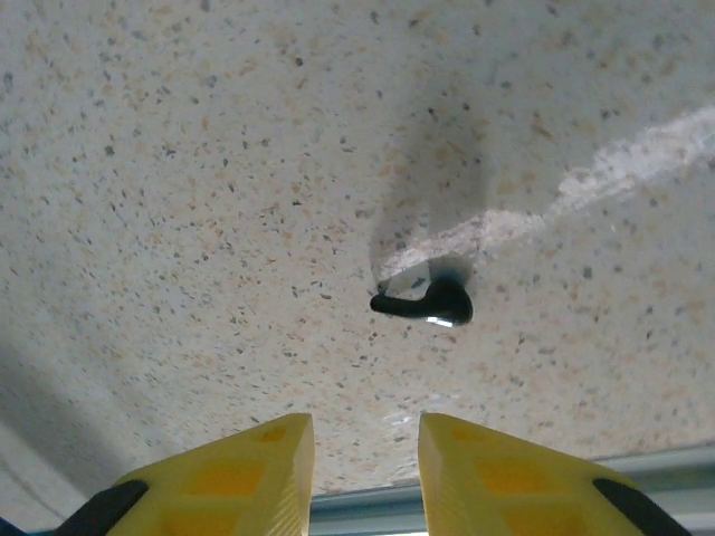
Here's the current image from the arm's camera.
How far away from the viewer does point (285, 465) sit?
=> 6.8 cm
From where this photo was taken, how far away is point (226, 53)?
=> 11.4 cm
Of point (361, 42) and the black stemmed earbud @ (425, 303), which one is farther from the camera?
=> the black stemmed earbud @ (425, 303)
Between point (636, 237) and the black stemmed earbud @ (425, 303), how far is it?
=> 5.8 cm
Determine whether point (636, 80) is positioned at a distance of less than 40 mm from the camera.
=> no
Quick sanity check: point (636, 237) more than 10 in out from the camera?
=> no
